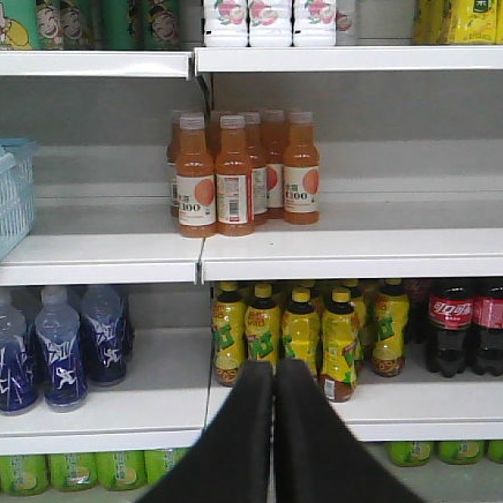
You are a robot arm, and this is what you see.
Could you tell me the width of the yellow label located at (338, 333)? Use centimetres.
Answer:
approximately 5.6 centimetres
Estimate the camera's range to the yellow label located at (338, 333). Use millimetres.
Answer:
approximately 986 millimetres
